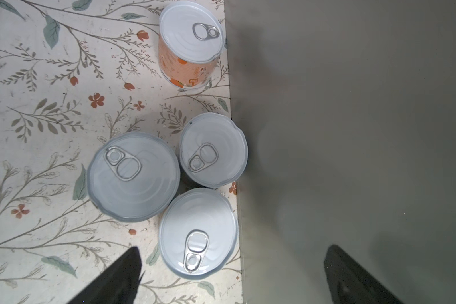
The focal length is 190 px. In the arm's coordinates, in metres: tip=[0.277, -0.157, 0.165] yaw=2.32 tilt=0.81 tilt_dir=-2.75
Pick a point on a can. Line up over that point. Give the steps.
Can: pixel (191, 39)
Spot straight below the gripper: (197, 234)
Error right in the image ≈ -0.016 m
Error up in the image ≈ 0.196 m
Image right, in the arm's axes = (cos(yaw), sin(yaw)) = (cos(2.32), sin(2.32)) = (-0.681, 0.732)
Image up, in the arm's axes = (-sin(yaw), cos(yaw)) = (-0.732, -0.681)
Move = error right × image right + error up × image up = -0.016 × (-0.681, 0.732) + 0.196 × (-0.732, -0.681) = (-0.133, -0.145) m
Goal = tip + move = (0.277, -0.157) + (-0.133, -0.145) = (0.144, -0.302) m
Length of the move = √((-0.133)² + (-0.145)²) = 0.197 m
Lined up already (within 0.02 m)? 0.197 ≥ 0.02, so no
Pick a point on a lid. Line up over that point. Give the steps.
Lid: pixel (133, 174)
Spot straight below the gripper: (197, 234)
Error right in the image ≈ -0.059 m
Error up in the image ≈ 0.050 m
Image right, in the arm's axes = (cos(yaw), sin(yaw)) = (cos(2.32), sin(2.32)) = (-0.681, 0.732)
Image up, in the arm's axes = (-sin(yaw), cos(yaw)) = (-0.732, -0.681)
Move = error right × image right + error up × image up = -0.059 × (-0.681, 0.732) + 0.050 × (-0.732, -0.681) = (0.004, -0.077) m
Goal = tip + move = (0.277, -0.157) + (0.004, -0.077) = (0.281, -0.234) m
Length of the move = √(0.004² + (-0.077)²) = 0.077 m
Lined up already (within 0.02 m)? 0.077 ≥ 0.02, so no
